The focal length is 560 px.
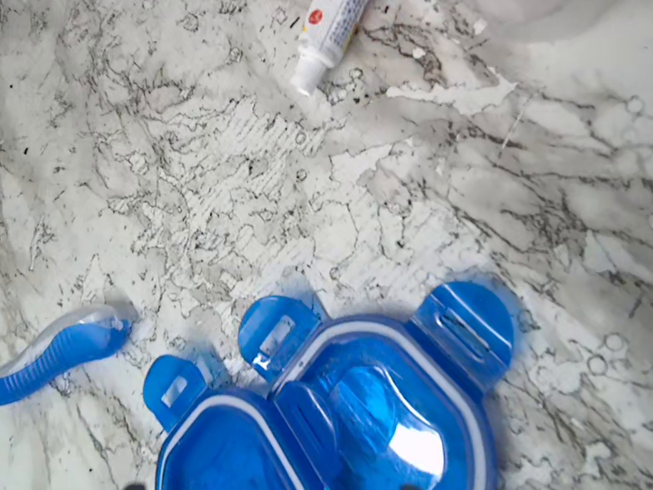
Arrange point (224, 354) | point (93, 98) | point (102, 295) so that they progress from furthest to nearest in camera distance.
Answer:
point (93, 98)
point (102, 295)
point (224, 354)

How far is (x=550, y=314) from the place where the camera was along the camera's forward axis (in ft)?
0.63

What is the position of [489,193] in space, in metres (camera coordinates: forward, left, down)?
(0.206, -0.057, -0.018)

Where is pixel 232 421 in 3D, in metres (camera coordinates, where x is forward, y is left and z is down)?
(0.227, 0.039, 0.065)

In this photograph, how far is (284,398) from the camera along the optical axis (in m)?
0.21

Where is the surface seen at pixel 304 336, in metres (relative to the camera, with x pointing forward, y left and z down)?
(0.224, 0.010, 0.033)

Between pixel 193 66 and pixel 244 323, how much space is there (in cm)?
13.1

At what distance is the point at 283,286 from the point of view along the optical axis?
240 mm

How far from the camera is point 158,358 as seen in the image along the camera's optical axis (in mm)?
248

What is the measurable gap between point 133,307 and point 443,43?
18.6 cm

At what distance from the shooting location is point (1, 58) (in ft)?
1.21

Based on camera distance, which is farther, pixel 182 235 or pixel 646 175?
pixel 182 235

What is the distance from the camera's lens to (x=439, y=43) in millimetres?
221

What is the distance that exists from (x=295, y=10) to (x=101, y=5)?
0.15m

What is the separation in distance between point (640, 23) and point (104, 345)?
0.829 ft

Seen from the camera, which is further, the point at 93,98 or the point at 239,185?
the point at 93,98

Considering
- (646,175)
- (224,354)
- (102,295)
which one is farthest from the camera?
(102,295)

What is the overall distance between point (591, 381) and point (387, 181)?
3.68 inches

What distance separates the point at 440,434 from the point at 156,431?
0.14 m

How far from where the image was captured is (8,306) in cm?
32.4

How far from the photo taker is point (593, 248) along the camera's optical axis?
18.9cm

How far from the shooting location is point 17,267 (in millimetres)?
325
